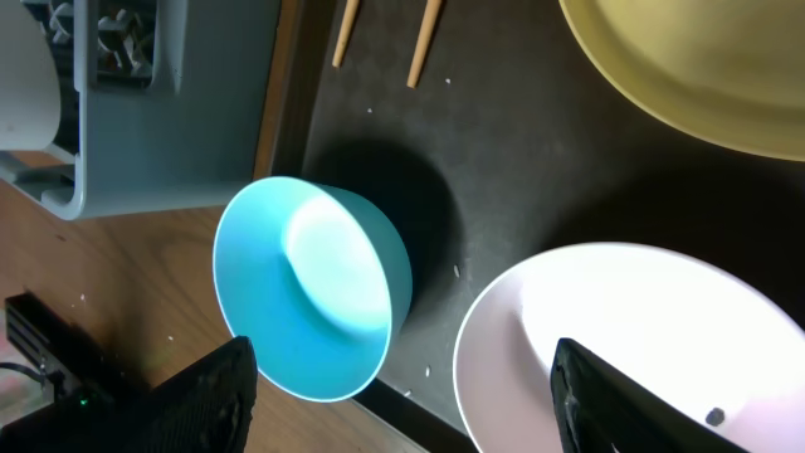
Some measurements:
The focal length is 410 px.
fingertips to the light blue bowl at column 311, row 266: 17 centimetres
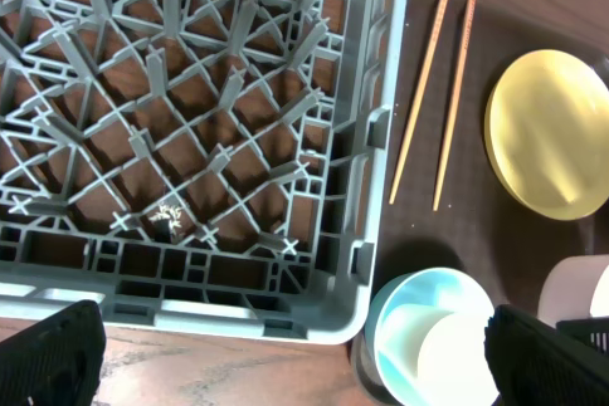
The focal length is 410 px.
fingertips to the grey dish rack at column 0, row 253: 29 centimetres
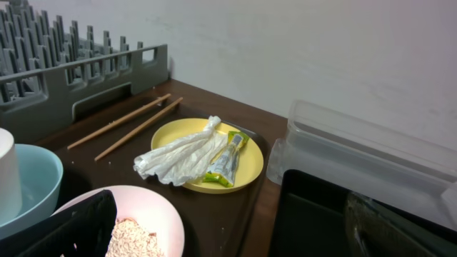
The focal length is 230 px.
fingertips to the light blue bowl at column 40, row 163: 27 centimetres
